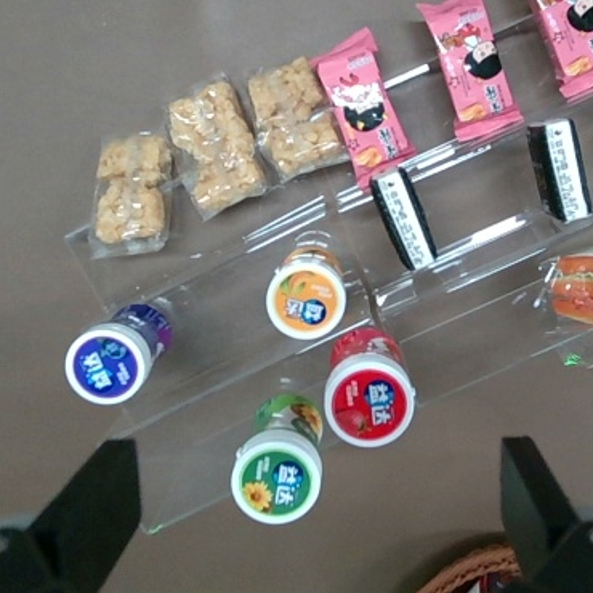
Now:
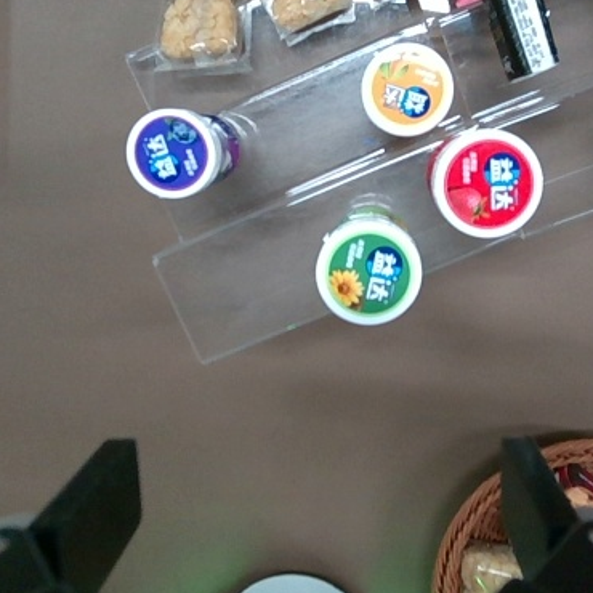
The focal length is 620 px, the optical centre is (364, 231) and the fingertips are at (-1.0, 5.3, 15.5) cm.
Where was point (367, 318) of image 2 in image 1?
[278, 517]
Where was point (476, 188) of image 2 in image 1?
[359, 409]
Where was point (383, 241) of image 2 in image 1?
[285, 456]
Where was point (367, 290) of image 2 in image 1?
[275, 496]
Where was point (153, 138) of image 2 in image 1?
[88, 356]
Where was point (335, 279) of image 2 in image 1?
[248, 490]
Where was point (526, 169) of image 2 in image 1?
[399, 390]
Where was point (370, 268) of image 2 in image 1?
[276, 478]
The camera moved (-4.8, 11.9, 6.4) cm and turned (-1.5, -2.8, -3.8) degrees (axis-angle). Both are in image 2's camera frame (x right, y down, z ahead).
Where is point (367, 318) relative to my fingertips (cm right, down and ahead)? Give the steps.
Match in image 1: (278, 517)
Lens distortion: small
Without the rotation = (278, 517) rotated by (1.5, 2.8, 3.8) degrees = (292, 491)
Shift in y = 491 − 318 = 173 px
Pixels from centre = 491 − 231 = 260 px
Depth = (focal length × move down − pixels from centre × move ahead) / shift = (620 × 11.9 − 260 × 6.4) / 173 = (7378 − 1664) / 173 = 5714 / 173 = 33.0 cm
Right of the camera = (x − centre x) × depth / focal length = (367 − 364) × 33.0 / 620 = 0.2 cm
Down from the camera = (y − centre y) × depth / focal length = (318 − 231) × 33.0 / 620 = 4.6 cm
From the fingertips = (right, down, depth) − fingertips = (0.2, 4.6, 33.0) − (-1.0, 5.3, 15.5) = (1.2, -0.7, 17.5) cm
Between the fingers? no
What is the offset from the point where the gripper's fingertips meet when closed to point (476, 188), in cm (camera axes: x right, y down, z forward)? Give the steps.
Match in image 1: (359, 409)
Lens distortion: small
Without the rotation = (359, 409) rotated by (1.5, 2.8, 3.8) degrees = (378, 392)
Shift in y = 392 − 188 = 204 px
Pixels from centre = 392 − 231 = 161 px
Depth = (focal length × move down − pixels from centre × move ahead) / shift = (620 × 11.9 − 161 × 6.4) / 204 = (7378 − 1030.4) / 204 = 6347.6 / 204 = 31.1 cm
Right of the camera = (x − centre x) × depth / focal length = (476 − 364) × 31.1 / 620 = 5.6 cm
Down from the camera = (y − centre y) × depth / focal length = (188 − 231) × 31.1 / 620 = -2.2 cm
From the fingertips = (right, down, depth) − fingertips = (5.6, -2.2, 31.1) − (-1.0, 5.3, 15.5) = (6.6, -7.5, 15.6) cm
Between the fingers? no
